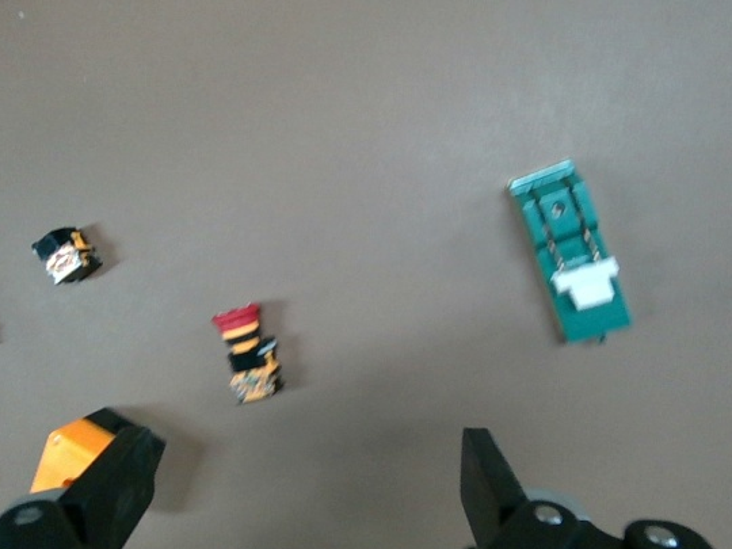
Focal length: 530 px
[request] Is distance camera to the spot at x=479, y=439 smaller than 20 cm? Reply YES or NO.
[reply] YES
[request] Where along the depth axis is the spot at x=464, y=210, counting from the camera? (in centimetres) No need to be exact. Number only.
[reply] 40
[request] Going by depth from the camera, is the spot at x=86, y=278 the nearer one relative to the spot at x=635, y=308? Reply YES or NO.
[reply] NO
[request] Compute the depth of the spot at x=648, y=137 in camera coordinates. (in centimetres) No need to be exact. Number only.
[reply] 37
